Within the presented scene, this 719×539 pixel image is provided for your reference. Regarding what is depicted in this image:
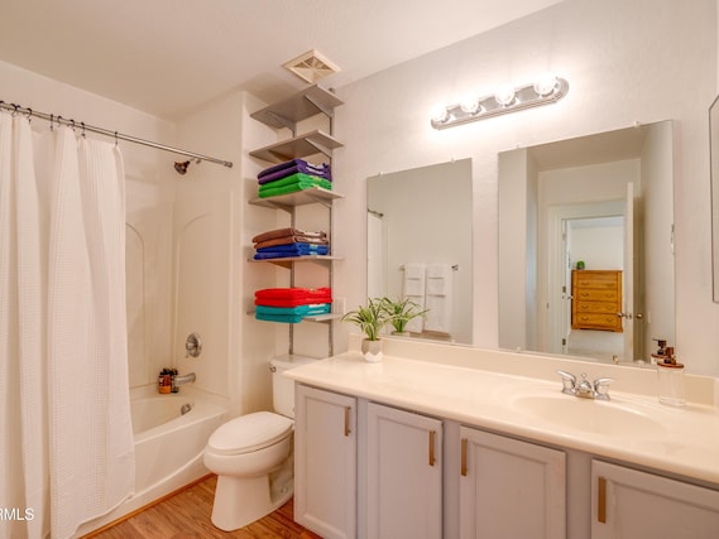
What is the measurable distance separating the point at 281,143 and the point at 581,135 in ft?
5.17

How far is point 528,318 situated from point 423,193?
32.3 inches

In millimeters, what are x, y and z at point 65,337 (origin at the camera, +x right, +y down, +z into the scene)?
(-1324, 306, 1448)

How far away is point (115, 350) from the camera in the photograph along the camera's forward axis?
1.60 m

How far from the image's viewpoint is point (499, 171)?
1.65m

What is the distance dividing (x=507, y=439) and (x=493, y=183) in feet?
3.76

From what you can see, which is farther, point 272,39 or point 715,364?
point 272,39

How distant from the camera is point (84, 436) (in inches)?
59.3

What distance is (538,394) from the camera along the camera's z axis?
1.34 metres

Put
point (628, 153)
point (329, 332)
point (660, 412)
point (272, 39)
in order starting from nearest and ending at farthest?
point (660, 412)
point (628, 153)
point (272, 39)
point (329, 332)

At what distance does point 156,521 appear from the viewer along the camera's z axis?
5.48ft

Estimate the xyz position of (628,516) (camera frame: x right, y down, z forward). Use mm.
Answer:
(713, 658, 913)

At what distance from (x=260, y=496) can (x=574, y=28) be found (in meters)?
2.69

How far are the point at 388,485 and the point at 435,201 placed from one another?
134 cm

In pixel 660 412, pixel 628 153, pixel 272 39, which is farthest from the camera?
pixel 272 39

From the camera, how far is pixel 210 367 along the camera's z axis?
2.32m

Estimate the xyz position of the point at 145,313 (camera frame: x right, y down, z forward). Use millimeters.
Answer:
(-1647, 340, 2506)

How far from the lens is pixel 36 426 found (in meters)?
1.36

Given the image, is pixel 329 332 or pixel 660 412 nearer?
pixel 660 412

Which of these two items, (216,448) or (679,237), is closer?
(679,237)

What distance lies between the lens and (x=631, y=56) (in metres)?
1.38

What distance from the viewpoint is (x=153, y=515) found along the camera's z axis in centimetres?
172

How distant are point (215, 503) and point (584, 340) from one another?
1.94m
